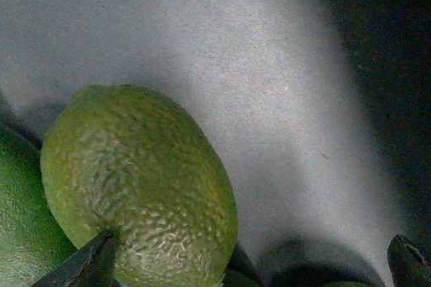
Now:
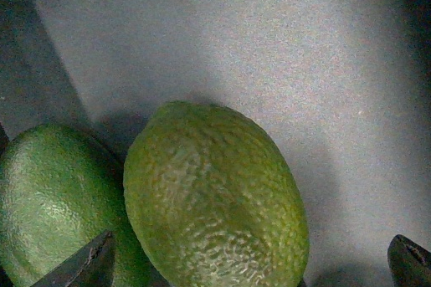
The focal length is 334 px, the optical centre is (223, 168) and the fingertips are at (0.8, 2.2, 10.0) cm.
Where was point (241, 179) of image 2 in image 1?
[150, 152]
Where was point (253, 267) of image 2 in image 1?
[170, 239]
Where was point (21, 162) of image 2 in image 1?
out of view
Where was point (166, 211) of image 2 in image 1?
[75, 191]
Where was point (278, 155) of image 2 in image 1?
[193, 129]
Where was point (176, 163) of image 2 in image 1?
[83, 142]
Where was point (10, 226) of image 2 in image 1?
out of view
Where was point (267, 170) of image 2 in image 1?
[178, 143]
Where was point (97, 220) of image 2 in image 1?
[12, 209]
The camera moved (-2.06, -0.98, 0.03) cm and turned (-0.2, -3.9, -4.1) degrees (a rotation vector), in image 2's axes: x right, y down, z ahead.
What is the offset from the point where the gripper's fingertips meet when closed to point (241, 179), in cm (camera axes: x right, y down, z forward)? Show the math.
In image 1: (150, 152)
Lens distortion: small
Without the rotation = (150, 152) rotated by (0.2, 3.9, 4.1) degrees = (175, 147)
Parallax in x = 175 - 241 = -66 px
Pixels from centre = 175 - 223 = -48 px
Depth = (focal length * move right - pixels from centre * move ahead) / parallax = (334 * (-2.06) - (-48) * 0.03) / (-66) = (-688.04 - (-1.44)) / (-66) = -686.6 / (-66) = 10.4 cm
Right of the camera = (x - centre x) * depth / focal length = (241 - 223) * 10.4 / 334 = 0.6 cm
Down from the camera = (y - centre y) * depth / focal length = (179 - 168) * 10.4 / 334 = 0.3 cm
From the fingertips = (right, down, depth) - fingertips = (0.6, 0.3, 10.4) - (0.8, 2.2, 10.0) = (-0.2, -1.9, 0.4) cm
Is that point where the fingertips would close? maybe
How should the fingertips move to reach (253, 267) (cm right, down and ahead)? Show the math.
In image 1: (170, 239)
Lens distortion: small
Without the rotation = (170, 239) rotated by (0.2, 3.9, 4.1) degrees = (188, 234)
Parallax in x = 188 - 253 = -65 px
Pixels from centre = 188 - 223 = -35 px
Depth = (focal length * move right - pixels from centre * move ahead) / parallax = (334 * (-2.06) - (-35) * 0.03) / (-65) = (-688.04 - (-1.05)) / (-65) = -686.99 / (-65) = 10.6 cm
Right of the camera = (x - centre x) * depth / focal length = (253 - 223) * 10.6 / 334 = 1.0 cm
Down from the camera = (y - centre y) * depth / focal length = (267 - 168) * 10.6 / 334 = 3.1 cm
From the fingertips = (right, down, depth) - fingertips = (1.0, 3.1, 10.6) - (0.8, 2.2, 10.0) = (0.2, 0.9, 0.6) cm
Is that point where the fingertips would close? maybe
